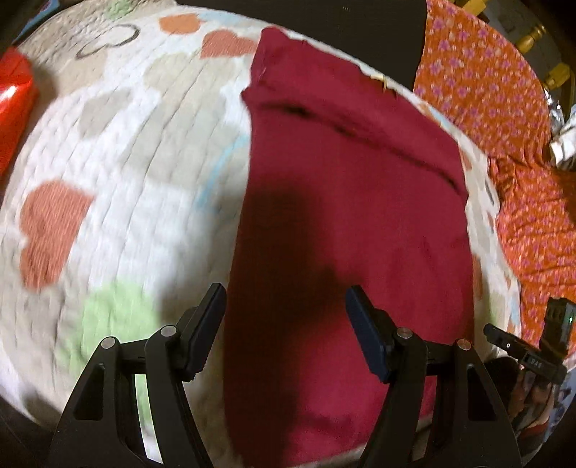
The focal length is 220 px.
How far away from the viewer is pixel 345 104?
8.62 inches

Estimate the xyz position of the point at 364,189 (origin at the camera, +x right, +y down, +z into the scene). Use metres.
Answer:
(0.079, -0.046, 0.206)

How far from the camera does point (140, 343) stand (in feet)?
0.221

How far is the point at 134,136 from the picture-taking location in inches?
5.80

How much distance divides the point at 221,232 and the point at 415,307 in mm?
193

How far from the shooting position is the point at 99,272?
0.366 ft

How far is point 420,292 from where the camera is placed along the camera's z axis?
19.4 centimetres

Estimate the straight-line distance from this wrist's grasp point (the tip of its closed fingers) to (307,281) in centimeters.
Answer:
3.0

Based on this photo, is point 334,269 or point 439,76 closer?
point 334,269

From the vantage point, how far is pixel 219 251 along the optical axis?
0.153m

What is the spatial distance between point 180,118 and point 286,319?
19.5cm

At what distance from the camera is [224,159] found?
0.581 feet

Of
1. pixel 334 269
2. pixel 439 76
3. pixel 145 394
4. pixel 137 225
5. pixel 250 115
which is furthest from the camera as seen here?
pixel 439 76

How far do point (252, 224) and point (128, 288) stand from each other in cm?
10.0

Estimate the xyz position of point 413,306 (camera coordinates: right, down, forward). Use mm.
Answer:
(127, 69, 186)

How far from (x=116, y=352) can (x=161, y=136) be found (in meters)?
0.172

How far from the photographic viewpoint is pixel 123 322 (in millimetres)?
109

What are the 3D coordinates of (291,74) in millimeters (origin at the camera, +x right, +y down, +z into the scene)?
(7, -181, 201)

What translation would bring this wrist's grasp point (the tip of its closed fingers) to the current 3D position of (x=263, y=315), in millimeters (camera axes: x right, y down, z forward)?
(-14, 16, 5)

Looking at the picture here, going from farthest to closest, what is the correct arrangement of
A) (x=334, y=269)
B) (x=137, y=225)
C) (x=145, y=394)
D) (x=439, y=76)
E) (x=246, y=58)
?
(x=439, y=76), (x=246, y=58), (x=334, y=269), (x=137, y=225), (x=145, y=394)

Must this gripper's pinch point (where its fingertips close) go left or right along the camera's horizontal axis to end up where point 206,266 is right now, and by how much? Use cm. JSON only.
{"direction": "left", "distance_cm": 5.4}

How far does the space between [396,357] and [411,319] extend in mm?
151

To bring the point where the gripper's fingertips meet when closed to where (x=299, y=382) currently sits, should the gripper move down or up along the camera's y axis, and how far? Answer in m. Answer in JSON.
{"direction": "down", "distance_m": 0.064}

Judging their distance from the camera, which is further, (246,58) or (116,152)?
(246,58)

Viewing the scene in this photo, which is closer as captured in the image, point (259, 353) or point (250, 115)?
point (259, 353)

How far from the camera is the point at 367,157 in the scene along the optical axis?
0.732 ft

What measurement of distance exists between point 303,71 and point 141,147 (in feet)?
0.657
